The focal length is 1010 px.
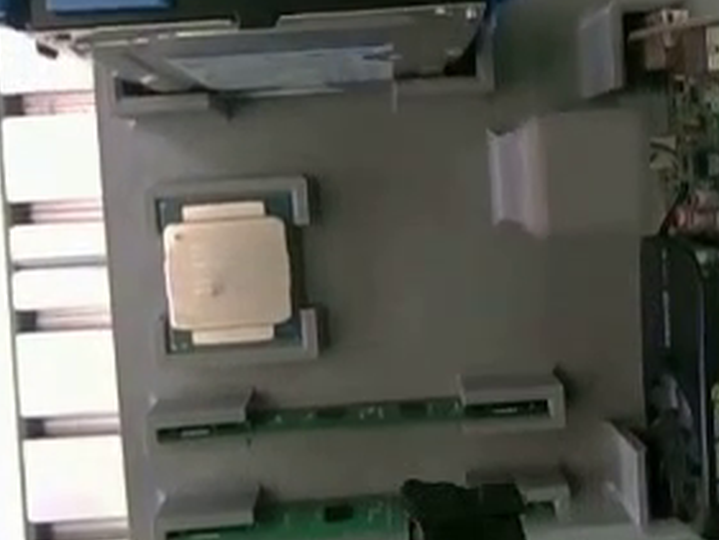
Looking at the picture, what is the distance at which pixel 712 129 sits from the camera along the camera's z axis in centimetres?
30.2

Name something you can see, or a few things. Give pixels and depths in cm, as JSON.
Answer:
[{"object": "gray holder", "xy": [400, 285], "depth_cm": 37.0}]

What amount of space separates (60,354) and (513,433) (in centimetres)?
17.0

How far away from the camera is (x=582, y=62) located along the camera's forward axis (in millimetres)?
359

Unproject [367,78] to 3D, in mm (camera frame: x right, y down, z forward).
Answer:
(3, -62, 323)

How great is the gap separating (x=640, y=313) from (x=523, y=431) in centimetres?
6.3

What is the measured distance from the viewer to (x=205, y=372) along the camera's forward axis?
373mm

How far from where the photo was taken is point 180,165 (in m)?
0.37

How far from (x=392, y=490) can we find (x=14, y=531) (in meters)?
0.14

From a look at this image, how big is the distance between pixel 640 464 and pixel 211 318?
0.511 ft

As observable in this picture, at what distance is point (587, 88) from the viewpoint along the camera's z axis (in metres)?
0.35

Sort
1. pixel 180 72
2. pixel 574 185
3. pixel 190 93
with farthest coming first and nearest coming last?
pixel 190 93
pixel 180 72
pixel 574 185

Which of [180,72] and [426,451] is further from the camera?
[426,451]

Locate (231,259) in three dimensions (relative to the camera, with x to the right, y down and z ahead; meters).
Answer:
(-0.044, -0.004, 0.357)

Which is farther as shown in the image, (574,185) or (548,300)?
(548,300)

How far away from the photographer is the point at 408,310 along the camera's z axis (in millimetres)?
370

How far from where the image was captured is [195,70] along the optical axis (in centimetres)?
28.4

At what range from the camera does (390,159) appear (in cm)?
36.6
